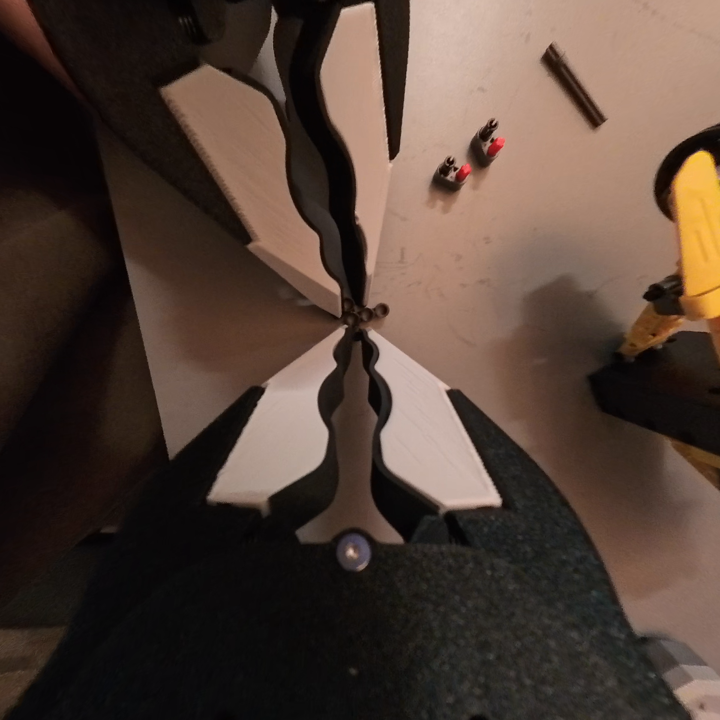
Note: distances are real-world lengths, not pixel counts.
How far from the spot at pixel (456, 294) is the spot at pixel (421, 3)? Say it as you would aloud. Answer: one hundred thirty-two millimetres
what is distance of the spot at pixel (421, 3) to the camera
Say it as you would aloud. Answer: one hundred thirty-eight millimetres
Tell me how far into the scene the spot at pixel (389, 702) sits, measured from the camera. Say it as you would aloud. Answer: thirty-eight millimetres
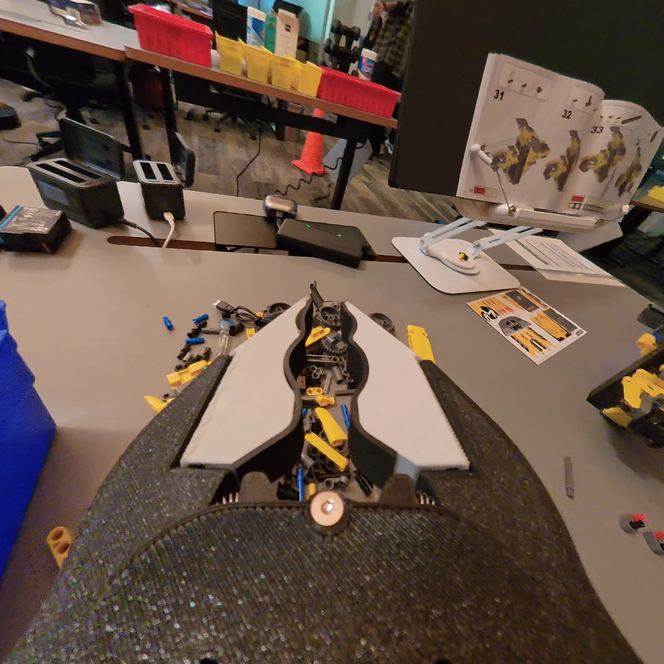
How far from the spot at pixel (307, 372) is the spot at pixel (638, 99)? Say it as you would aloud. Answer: five hundred forty-five millimetres
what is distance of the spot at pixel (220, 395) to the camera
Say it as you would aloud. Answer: eighty-one millimetres
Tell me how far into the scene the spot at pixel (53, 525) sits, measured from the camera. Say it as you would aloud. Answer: one hundred fifty-six millimetres
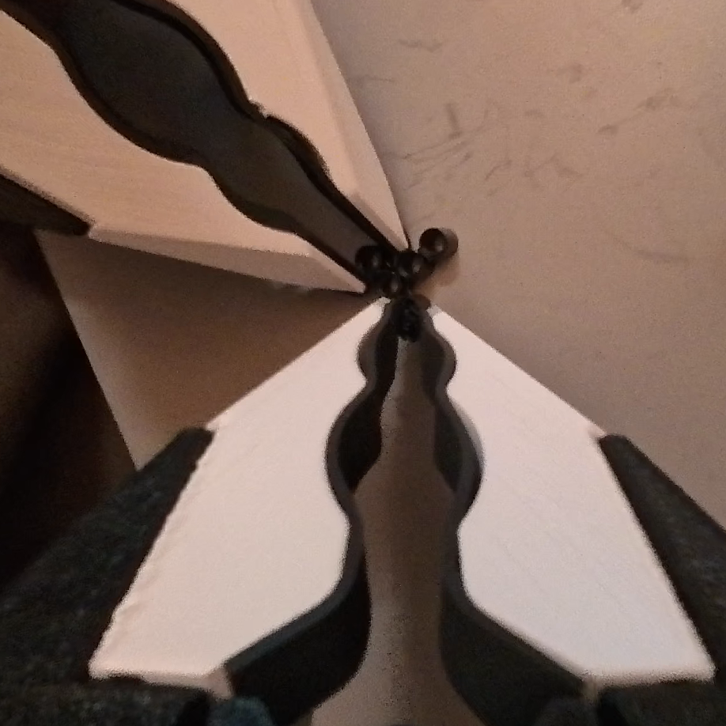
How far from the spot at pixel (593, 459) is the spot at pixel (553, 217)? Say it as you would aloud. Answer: seventy-seven millimetres
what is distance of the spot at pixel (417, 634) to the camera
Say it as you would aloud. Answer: one hundred eighty-five millimetres
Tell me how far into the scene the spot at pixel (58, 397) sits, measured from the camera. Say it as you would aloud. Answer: two hundred thirty-one millimetres
